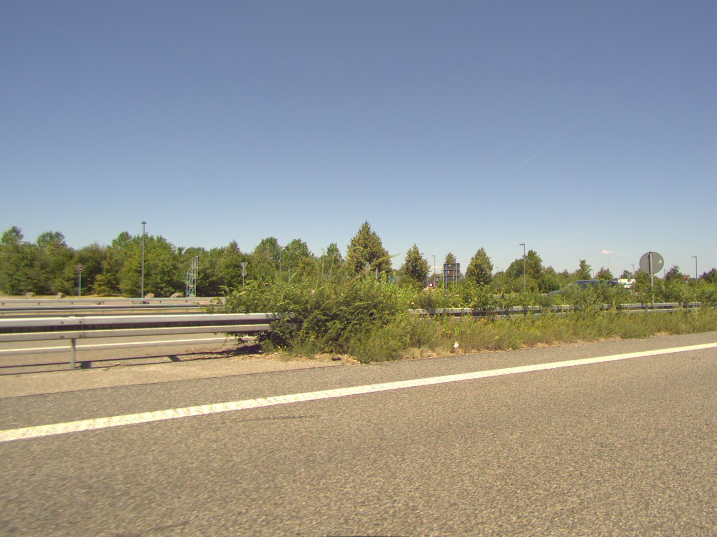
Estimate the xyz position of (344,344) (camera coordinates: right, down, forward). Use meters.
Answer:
(-0.24, 1.31, 7.89)

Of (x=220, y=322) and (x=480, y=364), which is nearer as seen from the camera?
(x=480, y=364)

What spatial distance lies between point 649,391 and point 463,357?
2.84 m

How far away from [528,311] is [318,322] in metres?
5.58

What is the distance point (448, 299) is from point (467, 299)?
577 mm

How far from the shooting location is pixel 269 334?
334 inches

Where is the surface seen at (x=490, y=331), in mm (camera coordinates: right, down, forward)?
(2712, 1242, 8996)

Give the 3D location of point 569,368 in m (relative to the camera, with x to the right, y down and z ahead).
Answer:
(3.32, 1.52, 6.85)

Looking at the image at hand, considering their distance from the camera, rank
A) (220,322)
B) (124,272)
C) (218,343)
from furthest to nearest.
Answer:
(124,272) → (218,343) → (220,322)

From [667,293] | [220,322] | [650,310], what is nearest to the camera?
[220,322]

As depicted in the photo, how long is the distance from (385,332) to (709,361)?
18.6ft

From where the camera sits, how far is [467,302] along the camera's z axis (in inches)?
409

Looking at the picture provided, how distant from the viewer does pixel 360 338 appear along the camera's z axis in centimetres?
775

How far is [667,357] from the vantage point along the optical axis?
7.98m

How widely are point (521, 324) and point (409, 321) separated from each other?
296 cm

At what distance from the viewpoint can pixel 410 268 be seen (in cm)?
5915

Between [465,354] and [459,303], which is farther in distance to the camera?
[459,303]

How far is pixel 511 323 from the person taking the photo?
10.2 meters

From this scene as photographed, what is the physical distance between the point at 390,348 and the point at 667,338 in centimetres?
733

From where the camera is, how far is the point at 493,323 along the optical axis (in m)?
10.0

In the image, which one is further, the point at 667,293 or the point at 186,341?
the point at 667,293

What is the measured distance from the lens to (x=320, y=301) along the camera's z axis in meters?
8.02

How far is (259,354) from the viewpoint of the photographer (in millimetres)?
7895
